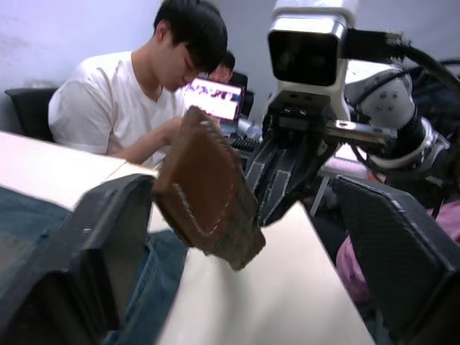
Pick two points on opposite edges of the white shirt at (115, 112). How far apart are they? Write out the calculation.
Actual span ~ 26.3 cm
Opposite edges: (85, 60), (134, 143)
Apparent span = sqrt((134 - 85)**2 + (143 - 60)**2) = 96 px
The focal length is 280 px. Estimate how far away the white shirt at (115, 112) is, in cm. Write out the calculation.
Depth = focal length * actual span / apparent span = 280 * 26.3 / 96 = 76.7 cm
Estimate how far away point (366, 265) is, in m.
0.082
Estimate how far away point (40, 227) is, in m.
0.322
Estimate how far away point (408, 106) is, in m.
0.262
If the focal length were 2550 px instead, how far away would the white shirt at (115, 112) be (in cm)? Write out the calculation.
Depth = focal length * actual span / apparent span = 2550 * 26.3 / 96 = 698.6 cm
